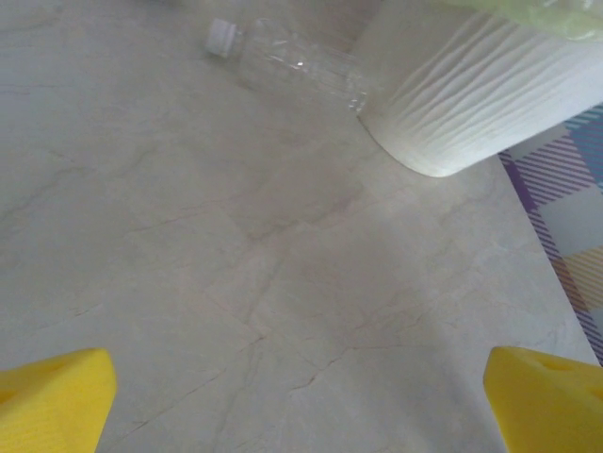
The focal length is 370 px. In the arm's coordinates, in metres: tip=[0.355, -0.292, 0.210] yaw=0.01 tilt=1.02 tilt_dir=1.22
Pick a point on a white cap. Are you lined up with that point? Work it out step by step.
White cap: at (222, 32)
Spot straight below the gripper: (153, 397)
Error right in the picture ~ 0.003 m
Error up in the picture ~ 0.298 m
Picture right, in the arm's axes = (cos(yaw), sin(yaw)) = (cos(0.01), sin(0.01)) = (1.000, 0.010)
Picture up, in the arm's axes = (-sin(yaw), cos(yaw)) = (-0.010, 1.000)
Move = error right * picture right + error up * picture up = 0.003 * (1.000, 0.010) + 0.298 * (-0.010, 1.000) = (0.000, 0.298) m
Target = tip + move = (0.355, -0.292) + (0.000, 0.298) = (0.355, 0.006) m
Length of the move = sqrt(0.000**2 + 0.298**2) = 0.298 m
Lined up (within 0.02 m)? 0.298 >= 0.02, so no
